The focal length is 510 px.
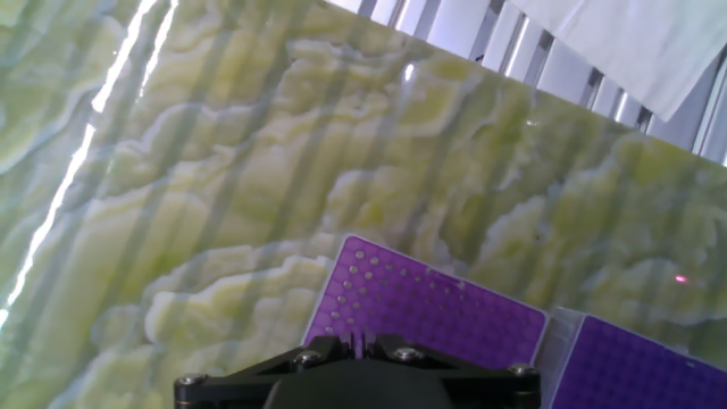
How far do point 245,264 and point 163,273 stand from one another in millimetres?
51

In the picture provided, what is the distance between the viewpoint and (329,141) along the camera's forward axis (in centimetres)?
33.2

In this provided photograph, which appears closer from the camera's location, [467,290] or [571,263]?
[467,290]

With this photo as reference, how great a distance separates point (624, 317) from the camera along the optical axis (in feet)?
1.089

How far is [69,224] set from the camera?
1.051 ft

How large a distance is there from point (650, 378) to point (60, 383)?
0.344 m

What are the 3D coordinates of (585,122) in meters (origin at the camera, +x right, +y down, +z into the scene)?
(0.145, -0.052, 0.341)

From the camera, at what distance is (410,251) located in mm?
329

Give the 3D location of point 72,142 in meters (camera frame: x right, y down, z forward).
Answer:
(-0.185, -0.036, 0.324)

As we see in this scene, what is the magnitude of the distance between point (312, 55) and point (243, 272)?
0.147m

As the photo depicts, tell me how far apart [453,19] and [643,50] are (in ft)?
0.426

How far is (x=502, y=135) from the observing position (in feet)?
1.109

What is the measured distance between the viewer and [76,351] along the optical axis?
0.315 m

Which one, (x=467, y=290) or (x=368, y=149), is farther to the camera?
(x=368, y=149)

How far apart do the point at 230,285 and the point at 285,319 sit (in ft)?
0.134

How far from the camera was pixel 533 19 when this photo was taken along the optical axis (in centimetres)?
34.5

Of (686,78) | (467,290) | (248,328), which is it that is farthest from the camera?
(686,78)

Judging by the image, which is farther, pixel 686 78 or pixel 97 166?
pixel 686 78

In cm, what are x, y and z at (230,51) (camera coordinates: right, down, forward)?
(-8.9, -9.7, 33.4)

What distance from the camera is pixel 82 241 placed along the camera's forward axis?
320 mm

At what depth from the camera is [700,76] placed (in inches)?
13.72

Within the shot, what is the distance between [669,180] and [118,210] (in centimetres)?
35.6

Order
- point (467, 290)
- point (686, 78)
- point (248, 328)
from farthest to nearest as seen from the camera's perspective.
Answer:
point (686, 78), point (248, 328), point (467, 290)
